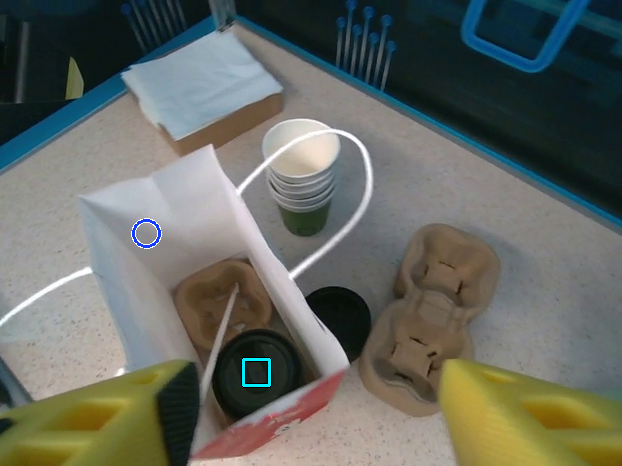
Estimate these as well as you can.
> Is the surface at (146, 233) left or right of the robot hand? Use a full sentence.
Compared with the jaws, the surface at (146, 233) is off to the left.
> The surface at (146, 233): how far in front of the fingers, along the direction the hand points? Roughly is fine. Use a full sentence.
Measured along the approach axis, the fingertips are short of the surface at (146, 233) by 257 mm.
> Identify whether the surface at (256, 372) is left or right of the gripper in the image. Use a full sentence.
Compared with the jaws, the surface at (256, 372) is off to the left.
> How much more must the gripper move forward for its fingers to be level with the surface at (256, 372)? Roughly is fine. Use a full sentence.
The surface at (256, 372) lies ahead of the gripper tips, along the gripper axis, by 198 mm.
